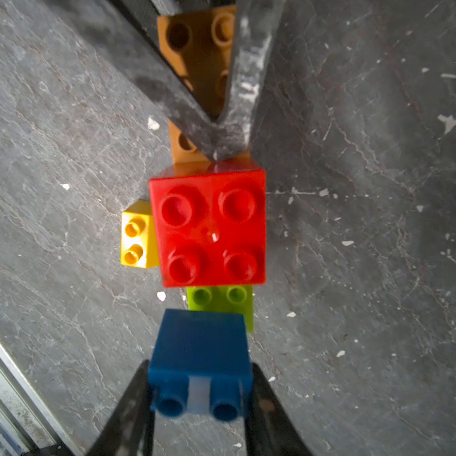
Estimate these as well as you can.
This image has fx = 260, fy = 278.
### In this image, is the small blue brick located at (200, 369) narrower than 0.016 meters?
No.

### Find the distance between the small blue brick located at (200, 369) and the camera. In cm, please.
8.0 centimeters.

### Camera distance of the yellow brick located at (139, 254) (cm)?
15.3 centimeters.

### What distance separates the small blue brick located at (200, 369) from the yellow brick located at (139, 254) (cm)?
8.7 centimeters.

